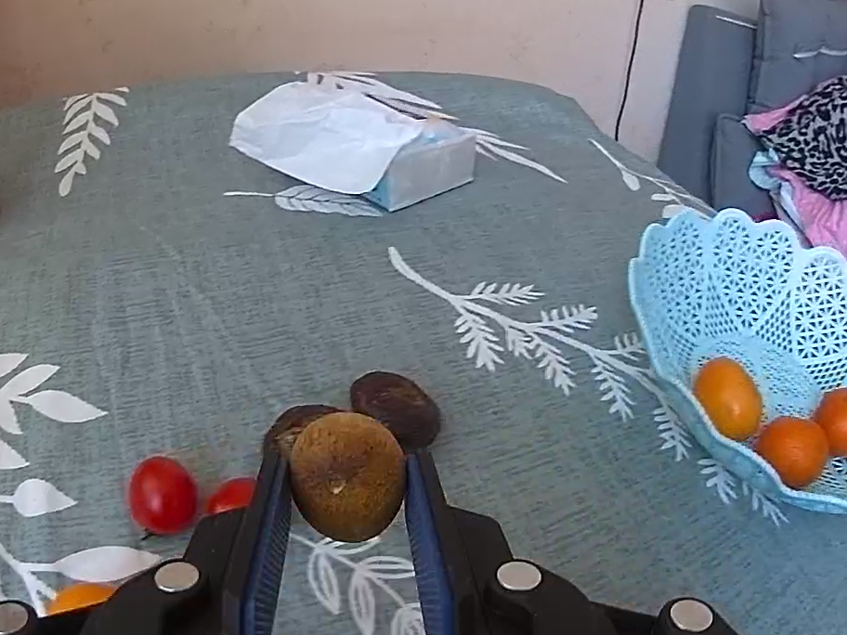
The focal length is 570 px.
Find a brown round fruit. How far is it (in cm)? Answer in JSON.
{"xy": [345, 457], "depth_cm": 11.1}
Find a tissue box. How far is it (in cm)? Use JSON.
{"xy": [433, 163], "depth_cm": 38.4}
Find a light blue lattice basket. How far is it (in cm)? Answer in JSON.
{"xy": [732, 285], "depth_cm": 30.2}
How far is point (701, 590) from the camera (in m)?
0.181
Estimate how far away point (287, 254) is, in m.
0.336
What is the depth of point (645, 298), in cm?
26.4
